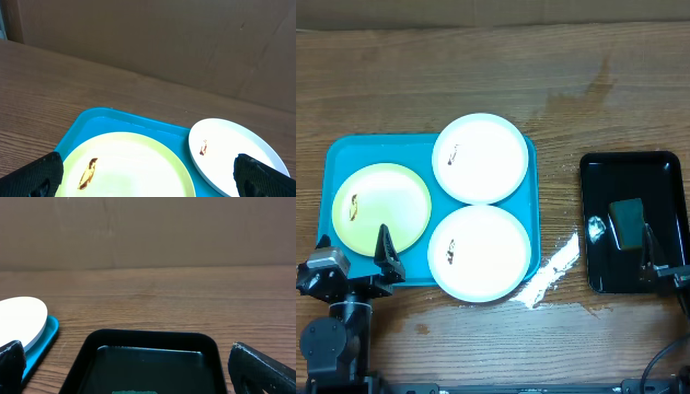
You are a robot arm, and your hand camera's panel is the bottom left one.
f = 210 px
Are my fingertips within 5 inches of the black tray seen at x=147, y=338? No
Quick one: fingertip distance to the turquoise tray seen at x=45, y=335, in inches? 13.3 inches
